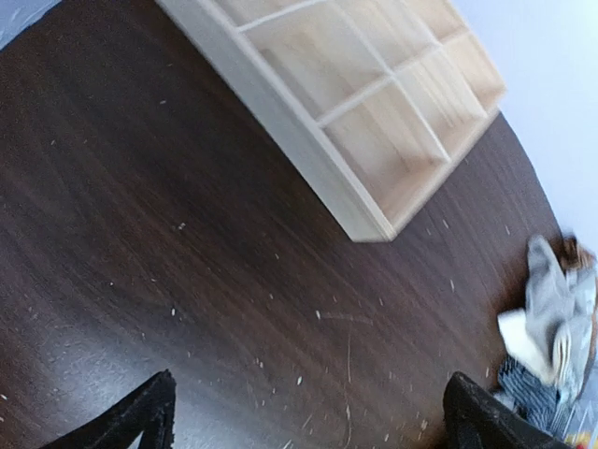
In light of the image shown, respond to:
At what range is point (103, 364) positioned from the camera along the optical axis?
0.17 meters

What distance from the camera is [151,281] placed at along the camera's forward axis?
0.19m

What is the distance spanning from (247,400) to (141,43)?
28.8 cm

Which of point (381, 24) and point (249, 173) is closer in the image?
point (249, 173)

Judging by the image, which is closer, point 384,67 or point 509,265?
point 384,67

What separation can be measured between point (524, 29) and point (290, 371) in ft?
1.42

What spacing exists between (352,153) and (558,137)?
12.56 inches

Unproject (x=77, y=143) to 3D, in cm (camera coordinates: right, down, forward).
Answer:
(-16.2, -6.3, 17.4)

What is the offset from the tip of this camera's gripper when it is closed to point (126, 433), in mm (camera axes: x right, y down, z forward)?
(-49, 1, -32)

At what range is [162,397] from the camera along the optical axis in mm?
84

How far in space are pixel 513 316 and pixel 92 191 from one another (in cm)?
42.8

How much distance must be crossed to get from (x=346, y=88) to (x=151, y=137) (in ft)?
0.55

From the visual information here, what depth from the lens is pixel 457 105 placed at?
268mm

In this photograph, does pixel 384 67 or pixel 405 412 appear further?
pixel 405 412

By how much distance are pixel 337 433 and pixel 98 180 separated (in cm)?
27.7

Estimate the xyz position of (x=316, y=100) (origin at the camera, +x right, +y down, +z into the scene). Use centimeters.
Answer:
(0.7, -11.0, 24.4)

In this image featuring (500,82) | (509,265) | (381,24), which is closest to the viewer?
(381,24)

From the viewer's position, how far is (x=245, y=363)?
0.21 meters

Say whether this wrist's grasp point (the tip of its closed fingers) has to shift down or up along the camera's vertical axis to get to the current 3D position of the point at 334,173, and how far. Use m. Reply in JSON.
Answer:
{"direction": "up", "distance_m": 0.091}

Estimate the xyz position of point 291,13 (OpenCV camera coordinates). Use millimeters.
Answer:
(-12, -161, 192)

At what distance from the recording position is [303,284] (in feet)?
0.77

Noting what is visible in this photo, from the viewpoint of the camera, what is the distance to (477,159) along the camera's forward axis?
32.7 cm

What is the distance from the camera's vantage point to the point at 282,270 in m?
0.23

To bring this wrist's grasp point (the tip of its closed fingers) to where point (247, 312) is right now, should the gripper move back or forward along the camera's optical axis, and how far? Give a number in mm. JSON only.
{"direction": "forward", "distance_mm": 123}

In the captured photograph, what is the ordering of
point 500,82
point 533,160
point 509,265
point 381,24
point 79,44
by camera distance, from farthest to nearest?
point 533,160, point 509,265, point 500,82, point 381,24, point 79,44

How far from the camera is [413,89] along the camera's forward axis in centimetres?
27.4

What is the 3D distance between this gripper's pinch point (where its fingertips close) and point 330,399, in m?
0.17
